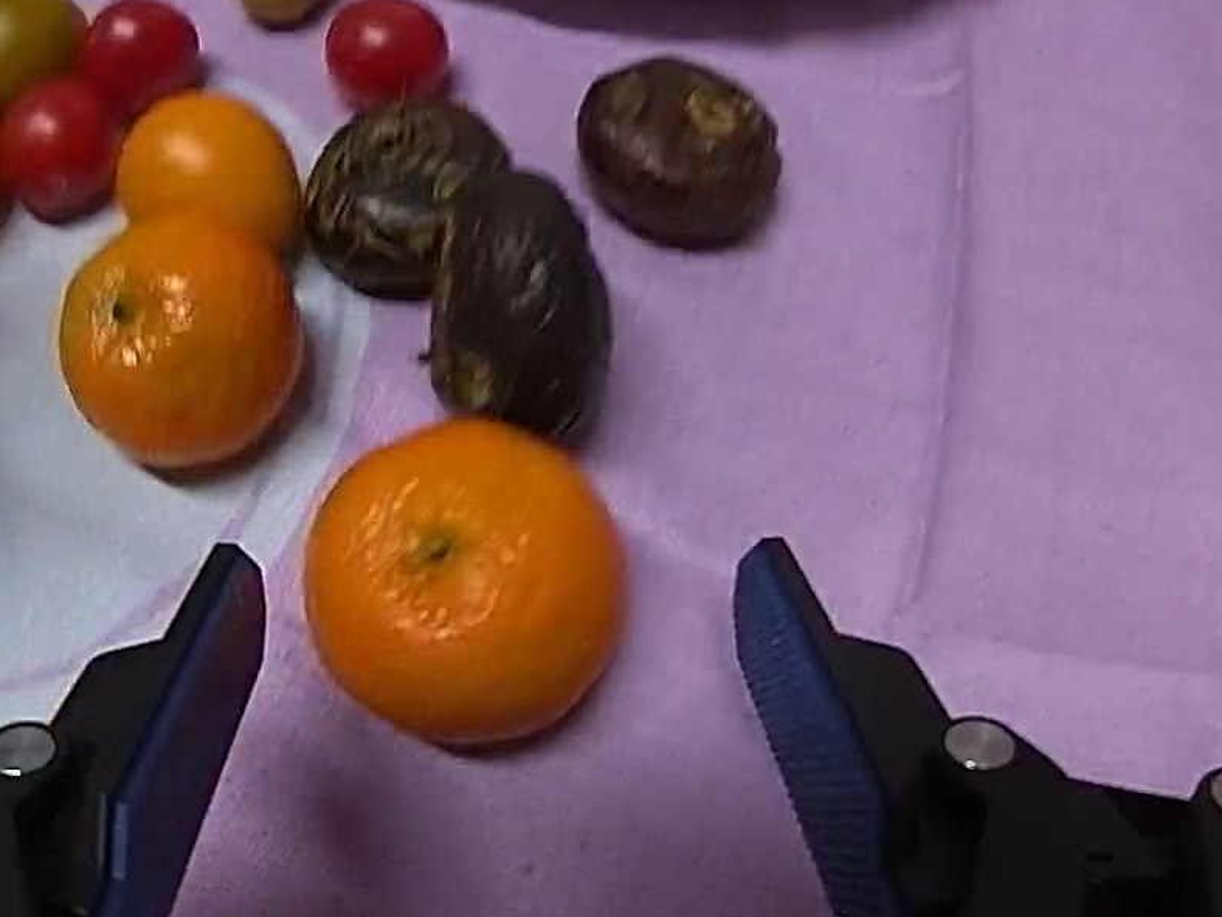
**Question:** Of the orange at (461, 562) and the purple cloth at (1168, 359), which sits deeper in the scene?
[a] the purple cloth
[b] the orange
**Answer:** a

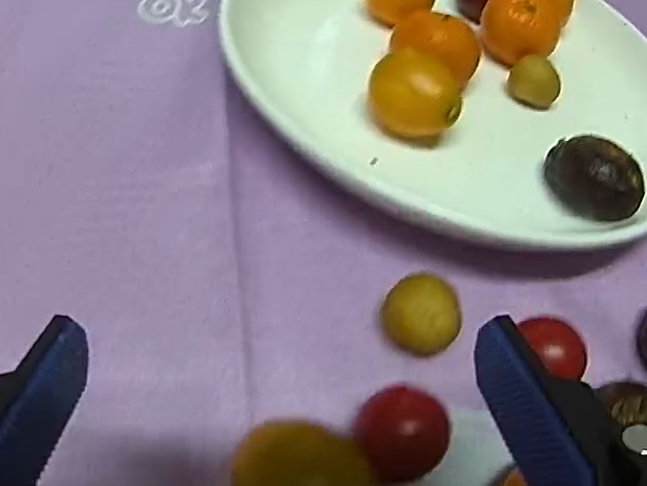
**Question:** Of the white oval plate at (302, 44) and the smooth orange tomato at (410, 90), which sits deeper in the scene?
[a] the smooth orange tomato
[b] the white oval plate
**Answer:** b

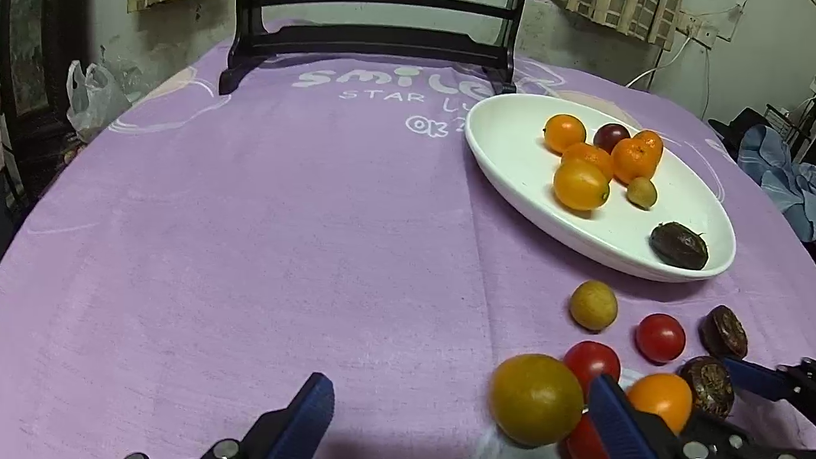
**Question:** Of the small yellow fruit at (592, 306) and the white oval plate at (504, 127), which sits deeper in the scene?
[a] the white oval plate
[b] the small yellow fruit
**Answer:** a

